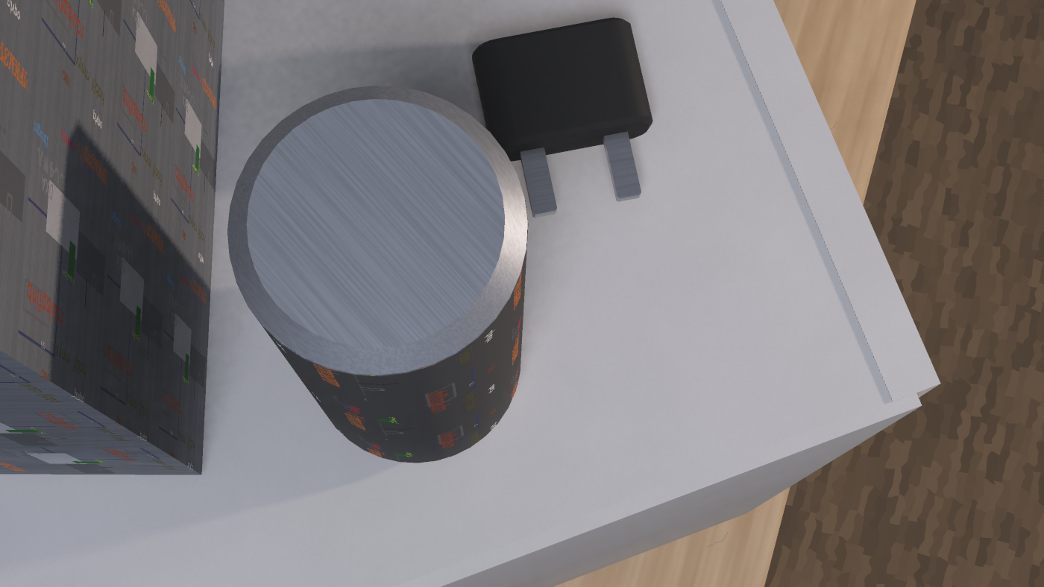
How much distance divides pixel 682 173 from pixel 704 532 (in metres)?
0.316

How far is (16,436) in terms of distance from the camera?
0.333 metres

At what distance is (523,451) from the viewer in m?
0.405

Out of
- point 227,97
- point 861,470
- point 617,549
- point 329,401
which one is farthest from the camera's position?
point 861,470

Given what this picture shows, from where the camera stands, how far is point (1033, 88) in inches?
65.27

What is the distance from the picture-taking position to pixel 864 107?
0.749 meters

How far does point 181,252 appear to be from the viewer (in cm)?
37.5

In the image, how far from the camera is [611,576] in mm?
699

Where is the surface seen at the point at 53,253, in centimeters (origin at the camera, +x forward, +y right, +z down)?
(26.9, -7.9, -0.7)

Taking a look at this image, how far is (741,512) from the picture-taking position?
0.667 meters

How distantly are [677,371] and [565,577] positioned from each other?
257 millimetres

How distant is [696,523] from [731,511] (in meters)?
0.023

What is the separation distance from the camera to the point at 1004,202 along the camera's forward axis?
1.630 metres

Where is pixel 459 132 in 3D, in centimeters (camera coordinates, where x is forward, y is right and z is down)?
(28.3, -1.1, -2.8)

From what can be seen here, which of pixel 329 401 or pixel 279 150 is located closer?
pixel 279 150

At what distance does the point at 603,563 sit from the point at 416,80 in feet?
0.941

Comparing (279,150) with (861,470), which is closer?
(279,150)
